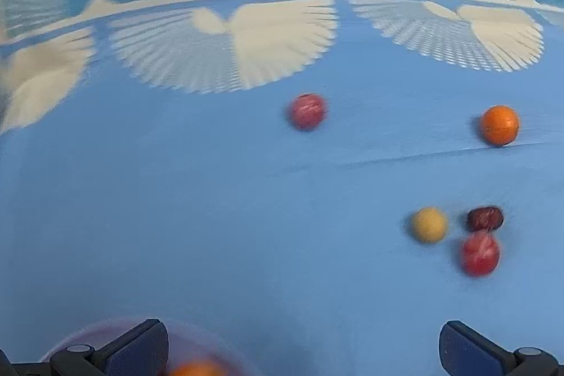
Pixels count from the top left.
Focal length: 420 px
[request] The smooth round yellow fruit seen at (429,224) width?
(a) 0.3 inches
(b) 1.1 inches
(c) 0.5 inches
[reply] (b)
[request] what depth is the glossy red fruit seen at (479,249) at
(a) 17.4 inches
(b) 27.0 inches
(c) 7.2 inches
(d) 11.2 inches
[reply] (d)
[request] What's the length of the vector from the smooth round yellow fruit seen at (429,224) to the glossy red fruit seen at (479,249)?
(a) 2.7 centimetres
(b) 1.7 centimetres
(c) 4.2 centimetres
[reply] (c)
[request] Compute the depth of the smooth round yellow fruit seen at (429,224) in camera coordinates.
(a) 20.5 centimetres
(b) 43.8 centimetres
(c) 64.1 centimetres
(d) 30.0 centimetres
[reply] (d)
